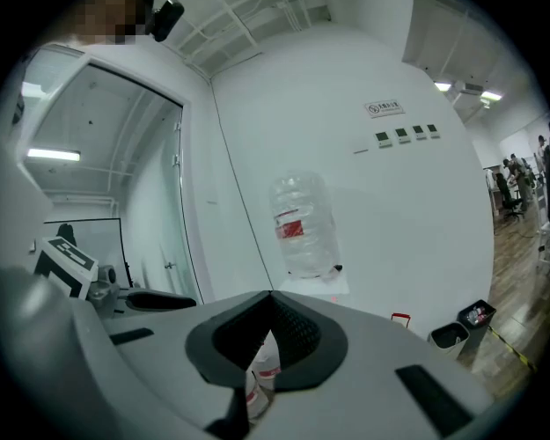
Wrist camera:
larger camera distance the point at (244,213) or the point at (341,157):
The point at (244,213).
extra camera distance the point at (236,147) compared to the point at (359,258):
26 cm.
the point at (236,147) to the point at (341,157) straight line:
70 cm.
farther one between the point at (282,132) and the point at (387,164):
The point at (282,132).
